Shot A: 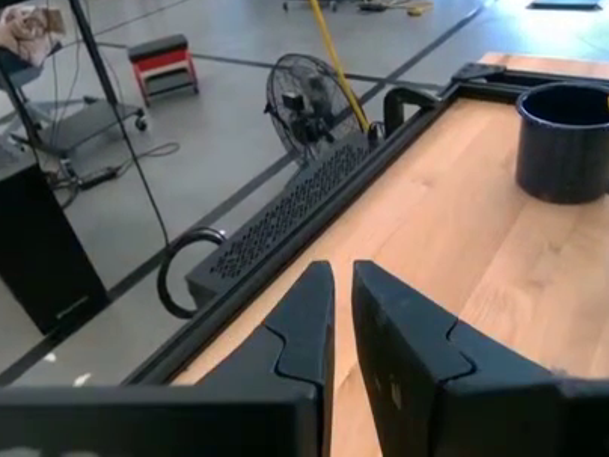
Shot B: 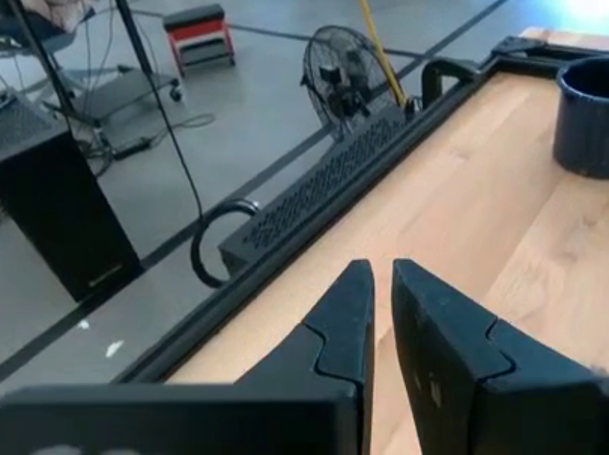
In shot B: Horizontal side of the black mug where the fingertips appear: left
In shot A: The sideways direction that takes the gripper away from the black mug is left.
